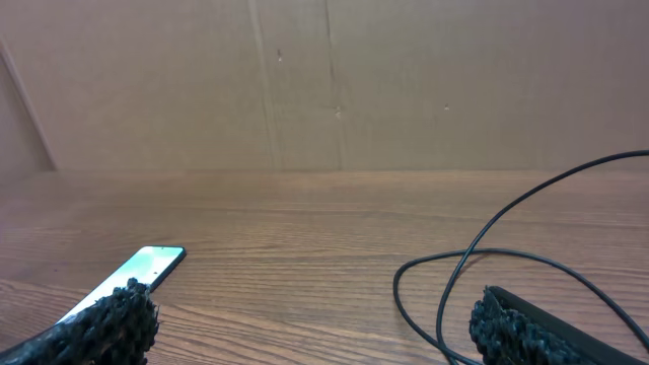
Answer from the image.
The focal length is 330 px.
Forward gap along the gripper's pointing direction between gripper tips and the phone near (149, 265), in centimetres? ~27.3 centimetres
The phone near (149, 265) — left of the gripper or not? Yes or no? Yes
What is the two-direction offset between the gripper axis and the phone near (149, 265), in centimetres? Left 22.8 centimetres, down 20.9 centimetres
